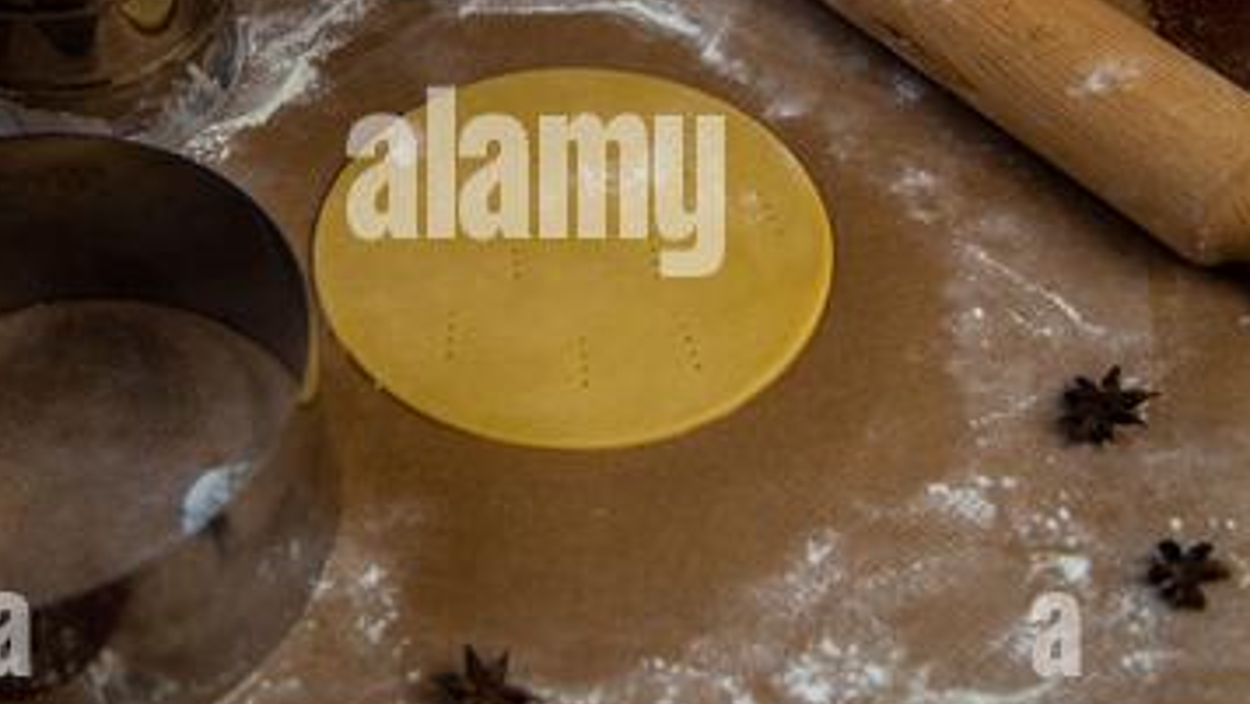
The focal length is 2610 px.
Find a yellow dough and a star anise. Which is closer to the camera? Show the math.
Yellow dough: at (582, 288), depth ~ 85.0 cm
Star anise: at (481, 688), depth ~ 75.4 cm
Comparison: 75.4 < 85.0
Closer: star anise
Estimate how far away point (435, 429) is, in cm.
81.9
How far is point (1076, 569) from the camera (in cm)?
78.0
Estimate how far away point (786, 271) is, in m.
0.852
